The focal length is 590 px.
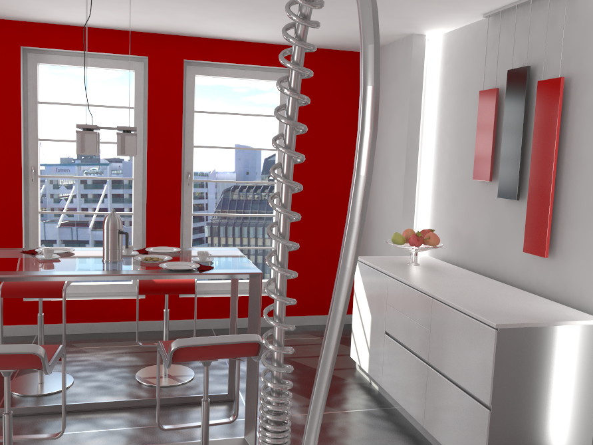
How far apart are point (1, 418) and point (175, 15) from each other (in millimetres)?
2937

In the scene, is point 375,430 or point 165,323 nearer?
point 375,430

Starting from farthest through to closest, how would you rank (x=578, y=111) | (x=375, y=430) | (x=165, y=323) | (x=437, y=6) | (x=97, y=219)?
(x=97, y=219), (x=165, y=323), (x=437, y=6), (x=375, y=430), (x=578, y=111)

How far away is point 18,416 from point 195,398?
3.44 ft

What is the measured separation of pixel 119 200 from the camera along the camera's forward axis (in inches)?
205

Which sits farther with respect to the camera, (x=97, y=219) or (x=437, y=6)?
(x=97, y=219)

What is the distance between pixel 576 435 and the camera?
2.93 metres

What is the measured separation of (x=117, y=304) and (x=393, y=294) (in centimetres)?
262

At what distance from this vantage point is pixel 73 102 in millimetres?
5016

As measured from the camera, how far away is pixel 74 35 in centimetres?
484

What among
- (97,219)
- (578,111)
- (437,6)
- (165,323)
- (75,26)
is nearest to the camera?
(578,111)

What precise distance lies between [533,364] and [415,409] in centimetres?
91

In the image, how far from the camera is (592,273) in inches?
121

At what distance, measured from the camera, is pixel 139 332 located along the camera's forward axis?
17.1ft

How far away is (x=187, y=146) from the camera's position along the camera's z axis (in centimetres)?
529

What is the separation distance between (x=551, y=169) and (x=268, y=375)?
240 cm

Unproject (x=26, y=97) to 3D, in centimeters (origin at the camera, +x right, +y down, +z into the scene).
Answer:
(-226, -105, 492)

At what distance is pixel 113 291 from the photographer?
5.27m

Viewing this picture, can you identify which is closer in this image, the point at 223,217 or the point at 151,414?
the point at 151,414

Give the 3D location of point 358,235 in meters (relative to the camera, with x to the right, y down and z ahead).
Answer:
(0.04, 0.01, 0.40)

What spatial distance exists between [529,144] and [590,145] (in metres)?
0.50

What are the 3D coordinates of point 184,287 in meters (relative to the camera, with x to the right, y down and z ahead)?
(-0.76, 0.44, 4.02)

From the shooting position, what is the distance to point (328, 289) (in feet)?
18.7
